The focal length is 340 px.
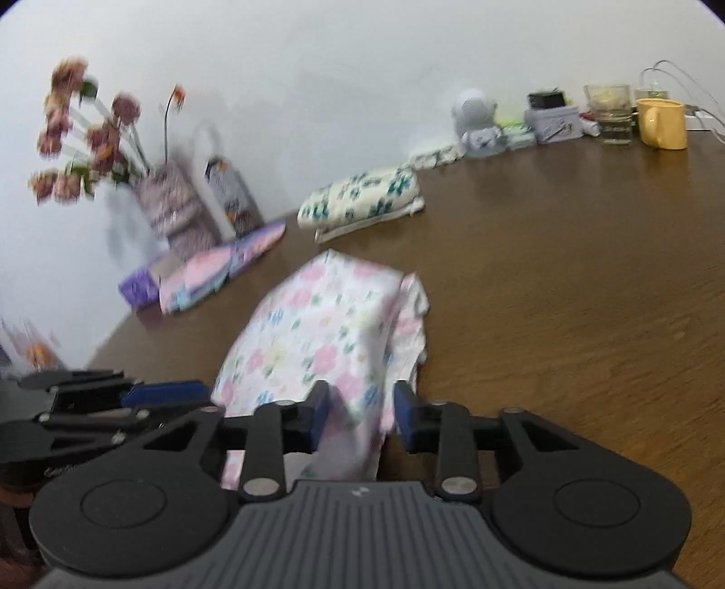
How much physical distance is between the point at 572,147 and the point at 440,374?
1.708ft

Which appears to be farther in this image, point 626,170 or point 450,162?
point 450,162

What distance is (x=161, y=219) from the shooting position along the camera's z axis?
648mm

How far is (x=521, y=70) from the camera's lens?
508 millimetres

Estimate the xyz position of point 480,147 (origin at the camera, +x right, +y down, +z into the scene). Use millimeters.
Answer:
(225, -301, 567)

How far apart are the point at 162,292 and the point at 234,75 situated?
48.5 centimetres

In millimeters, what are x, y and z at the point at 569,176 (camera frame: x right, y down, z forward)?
(281, -176, 372)

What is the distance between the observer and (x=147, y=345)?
17.60 inches

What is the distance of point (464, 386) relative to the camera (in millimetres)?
191

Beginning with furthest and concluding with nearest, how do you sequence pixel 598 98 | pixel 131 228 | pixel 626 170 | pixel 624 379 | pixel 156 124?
pixel 131 228 → pixel 156 124 → pixel 598 98 → pixel 626 170 → pixel 624 379

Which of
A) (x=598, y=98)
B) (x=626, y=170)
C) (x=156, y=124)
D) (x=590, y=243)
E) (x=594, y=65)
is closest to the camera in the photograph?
(x=590, y=243)

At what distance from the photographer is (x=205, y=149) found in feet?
2.21

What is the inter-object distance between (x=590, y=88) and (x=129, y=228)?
116.8cm

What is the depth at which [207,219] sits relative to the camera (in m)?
0.78

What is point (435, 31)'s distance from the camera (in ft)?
1.61

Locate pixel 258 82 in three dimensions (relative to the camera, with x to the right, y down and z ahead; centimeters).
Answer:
(-22.2, -47.5, 58.2)

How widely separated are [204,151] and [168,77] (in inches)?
8.91

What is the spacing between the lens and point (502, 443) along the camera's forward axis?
7.9cm

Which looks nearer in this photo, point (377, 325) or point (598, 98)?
point (377, 325)

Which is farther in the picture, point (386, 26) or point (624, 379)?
point (386, 26)

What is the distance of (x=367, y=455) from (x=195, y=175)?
802 mm

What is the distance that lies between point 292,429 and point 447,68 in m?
0.70

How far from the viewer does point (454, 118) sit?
56.0 cm
